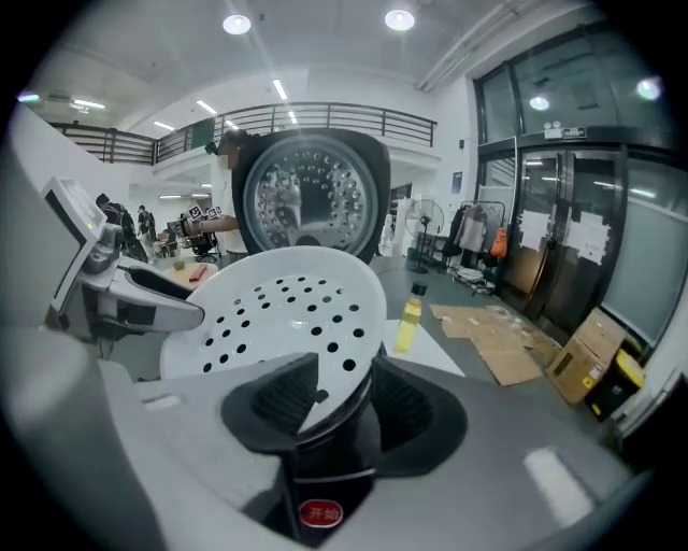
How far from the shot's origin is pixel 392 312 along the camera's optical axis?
183.1cm

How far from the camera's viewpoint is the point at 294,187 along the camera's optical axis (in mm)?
230

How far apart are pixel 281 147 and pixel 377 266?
3.282m

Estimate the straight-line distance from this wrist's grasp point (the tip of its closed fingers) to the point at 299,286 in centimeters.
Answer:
8.6

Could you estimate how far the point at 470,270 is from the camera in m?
2.612

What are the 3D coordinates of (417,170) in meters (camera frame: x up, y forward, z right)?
(2.777, 3.628, 1.874)

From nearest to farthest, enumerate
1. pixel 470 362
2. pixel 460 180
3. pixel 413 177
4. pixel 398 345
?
1. pixel 398 345
2. pixel 470 362
3. pixel 460 180
4. pixel 413 177

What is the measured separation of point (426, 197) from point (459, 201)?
48.50 inches

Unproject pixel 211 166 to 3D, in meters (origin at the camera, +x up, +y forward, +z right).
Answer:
(2.494, 2.611, -3.073)

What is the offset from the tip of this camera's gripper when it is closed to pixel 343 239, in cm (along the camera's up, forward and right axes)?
(11.4, 16.2, 0.2)

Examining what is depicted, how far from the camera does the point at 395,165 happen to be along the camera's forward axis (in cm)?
347.6

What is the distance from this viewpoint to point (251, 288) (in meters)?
0.169

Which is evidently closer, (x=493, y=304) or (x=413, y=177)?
(x=493, y=304)

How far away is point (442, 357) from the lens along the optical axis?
0.383 m

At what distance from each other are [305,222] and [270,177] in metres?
0.093

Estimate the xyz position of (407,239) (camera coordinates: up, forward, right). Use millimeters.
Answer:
(1008, 4255, 1697)

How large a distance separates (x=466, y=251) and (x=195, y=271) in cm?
408.5

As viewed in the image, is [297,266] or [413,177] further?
[413,177]

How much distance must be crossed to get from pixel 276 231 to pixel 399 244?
4.752 metres

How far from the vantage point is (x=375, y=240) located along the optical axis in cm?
25.3

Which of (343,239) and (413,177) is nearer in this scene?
(343,239)

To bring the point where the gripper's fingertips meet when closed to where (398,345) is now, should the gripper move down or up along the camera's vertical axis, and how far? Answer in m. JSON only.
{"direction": "down", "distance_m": 0.132}

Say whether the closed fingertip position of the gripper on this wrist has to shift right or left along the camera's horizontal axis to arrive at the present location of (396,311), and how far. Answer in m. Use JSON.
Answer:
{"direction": "right", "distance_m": 0.598}

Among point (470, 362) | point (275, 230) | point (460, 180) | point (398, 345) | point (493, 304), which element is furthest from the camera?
point (460, 180)

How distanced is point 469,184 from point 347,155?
3597 millimetres

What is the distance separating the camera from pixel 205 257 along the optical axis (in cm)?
311.9

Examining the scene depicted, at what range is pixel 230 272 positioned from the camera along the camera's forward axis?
6.13 inches
